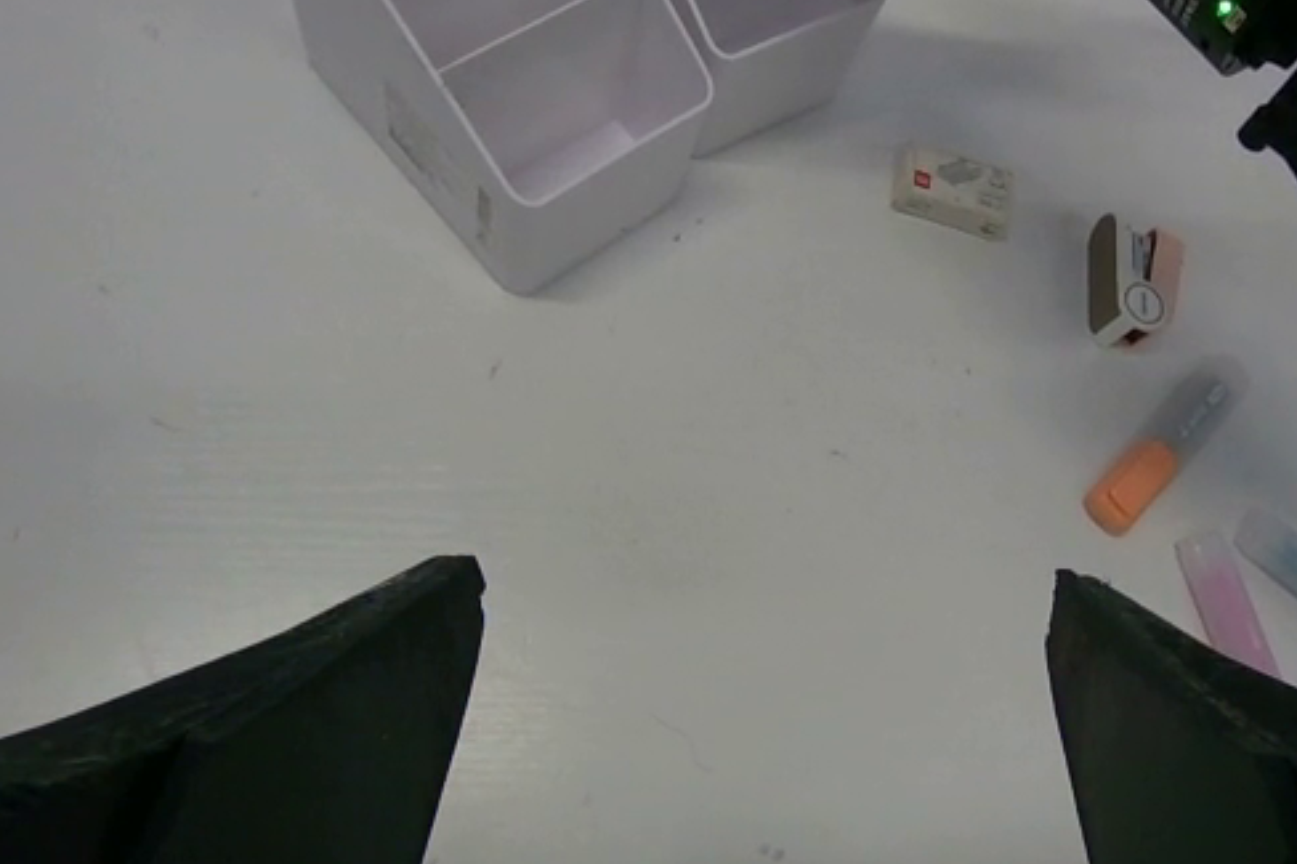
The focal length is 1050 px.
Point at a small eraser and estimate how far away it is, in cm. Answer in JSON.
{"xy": [950, 190], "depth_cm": 48.0}
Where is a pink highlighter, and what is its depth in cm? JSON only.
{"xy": [1205, 556], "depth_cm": 47.4}
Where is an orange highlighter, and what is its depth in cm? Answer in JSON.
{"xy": [1210, 394], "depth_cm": 49.1}
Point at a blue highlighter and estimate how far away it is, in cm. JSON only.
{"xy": [1269, 543], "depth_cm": 48.3}
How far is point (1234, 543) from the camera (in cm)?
48.3
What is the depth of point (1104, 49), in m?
0.561
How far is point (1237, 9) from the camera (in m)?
0.292
